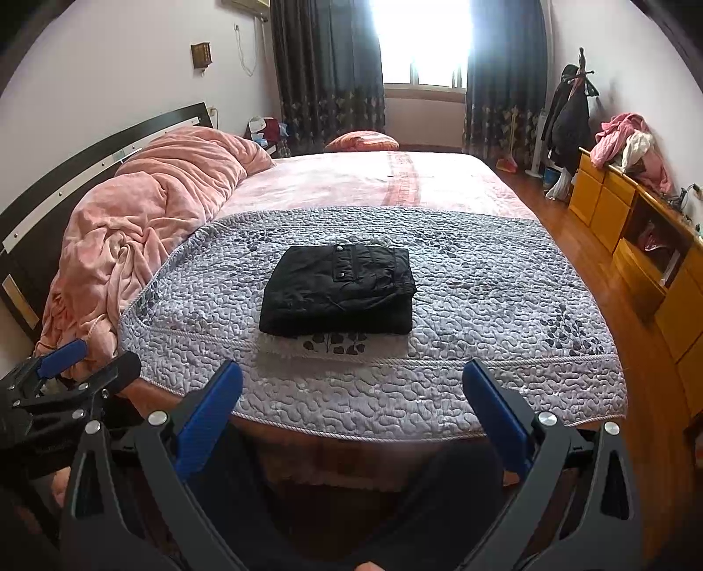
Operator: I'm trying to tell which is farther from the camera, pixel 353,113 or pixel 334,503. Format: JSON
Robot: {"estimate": "pixel 353,113"}
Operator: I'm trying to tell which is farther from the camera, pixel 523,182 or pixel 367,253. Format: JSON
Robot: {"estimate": "pixel 523,182"}
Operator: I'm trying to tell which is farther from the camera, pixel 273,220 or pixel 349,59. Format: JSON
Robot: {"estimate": "pixel 349,59"}
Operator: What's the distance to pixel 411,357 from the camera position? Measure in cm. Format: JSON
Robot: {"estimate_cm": 51.6}
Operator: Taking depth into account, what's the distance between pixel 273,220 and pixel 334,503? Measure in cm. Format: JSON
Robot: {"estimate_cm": 101.3}
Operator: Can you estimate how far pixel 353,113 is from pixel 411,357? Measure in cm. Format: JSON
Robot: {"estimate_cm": 316.1}
